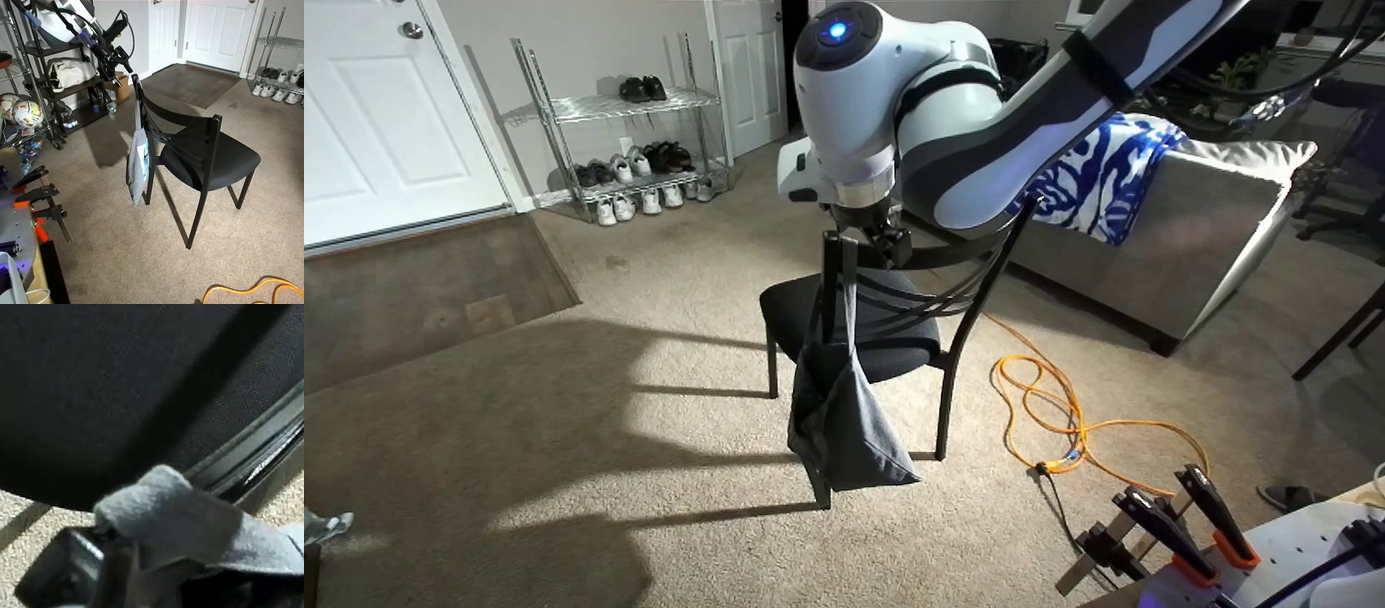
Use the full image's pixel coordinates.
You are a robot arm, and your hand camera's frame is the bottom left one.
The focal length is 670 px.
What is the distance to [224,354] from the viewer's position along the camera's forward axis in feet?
2.079

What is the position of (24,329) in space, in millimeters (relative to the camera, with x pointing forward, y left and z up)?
(693, 126, 126)

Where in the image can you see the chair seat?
(123, 331)

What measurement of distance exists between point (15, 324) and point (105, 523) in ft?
1.756

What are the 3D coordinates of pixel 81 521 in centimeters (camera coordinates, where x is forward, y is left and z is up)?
(115.4, 12.0, -11.3)

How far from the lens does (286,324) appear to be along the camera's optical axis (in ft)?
2.053

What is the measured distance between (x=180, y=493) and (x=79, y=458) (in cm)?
47.5

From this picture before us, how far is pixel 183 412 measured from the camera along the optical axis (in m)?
0.638

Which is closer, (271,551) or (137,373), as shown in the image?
(271,551)

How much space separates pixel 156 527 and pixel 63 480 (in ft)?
1.629

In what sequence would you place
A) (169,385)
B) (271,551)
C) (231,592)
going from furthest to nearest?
(169,385)
(231,592)
(271,551)

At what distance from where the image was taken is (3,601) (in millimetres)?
1196

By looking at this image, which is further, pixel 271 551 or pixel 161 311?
pixel 161 311

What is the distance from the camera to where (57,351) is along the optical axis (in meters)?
0.681

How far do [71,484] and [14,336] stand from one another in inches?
6.27

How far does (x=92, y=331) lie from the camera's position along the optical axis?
67.5cm

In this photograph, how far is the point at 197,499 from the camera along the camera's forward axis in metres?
0.208

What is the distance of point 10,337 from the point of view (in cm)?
69.5
